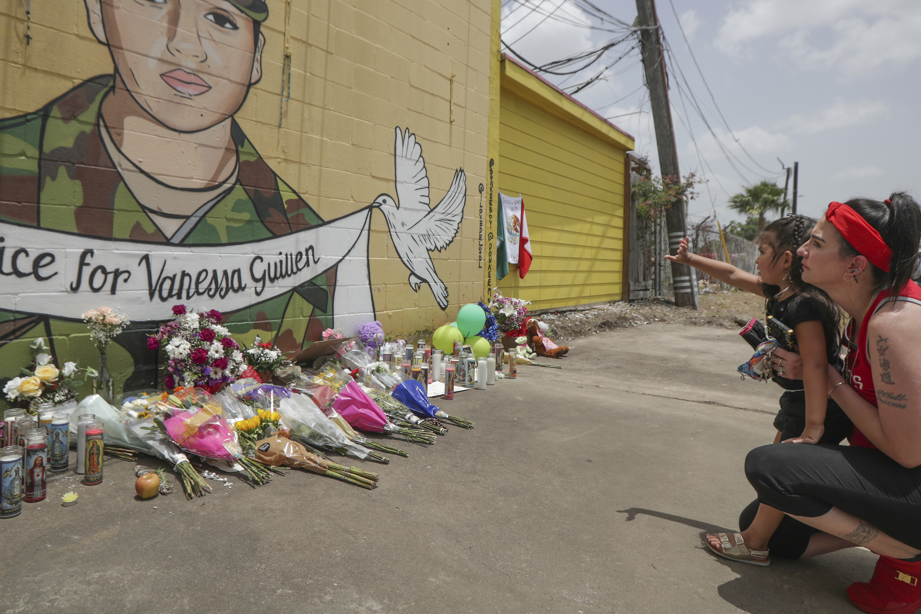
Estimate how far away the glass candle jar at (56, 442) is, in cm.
319.9
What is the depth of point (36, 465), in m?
2.822
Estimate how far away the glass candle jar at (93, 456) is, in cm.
307.2
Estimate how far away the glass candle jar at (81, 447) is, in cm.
322.7
